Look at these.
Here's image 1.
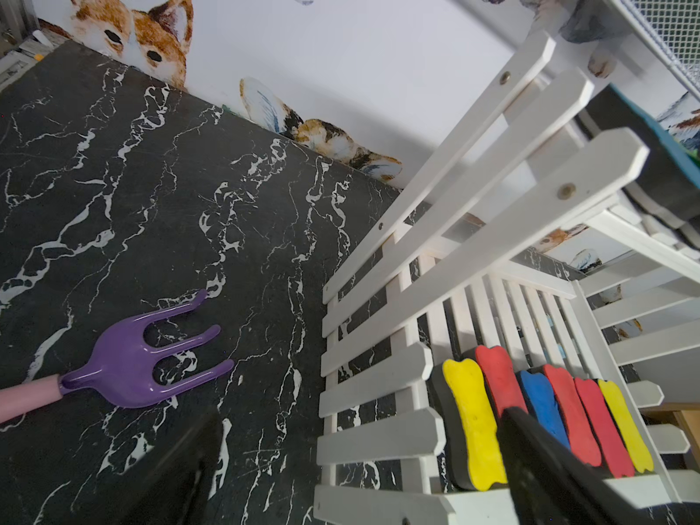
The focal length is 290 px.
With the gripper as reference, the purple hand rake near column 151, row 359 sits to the left.
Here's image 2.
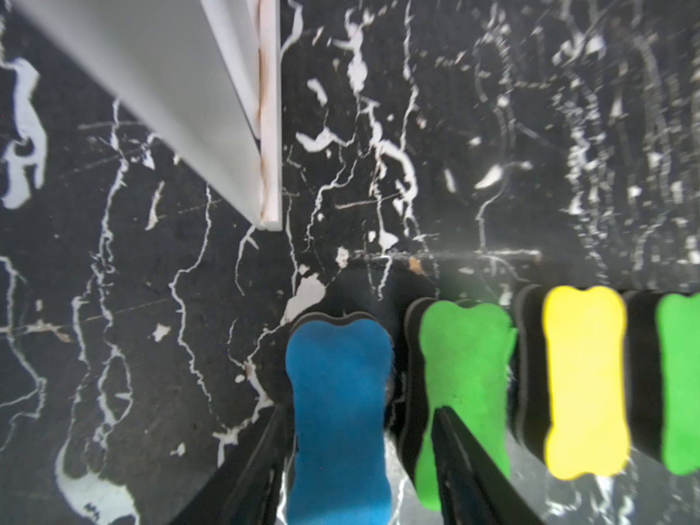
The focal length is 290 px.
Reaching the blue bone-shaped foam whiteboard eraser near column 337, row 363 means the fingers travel 0.9 cm left, 1.1 cm up and 1.3 cm forward.
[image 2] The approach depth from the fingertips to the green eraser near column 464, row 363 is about 1.9 cm.
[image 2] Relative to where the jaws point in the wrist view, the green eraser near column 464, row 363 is 0.5 cm up.
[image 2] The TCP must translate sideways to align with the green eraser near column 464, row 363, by 3.8 cm right.
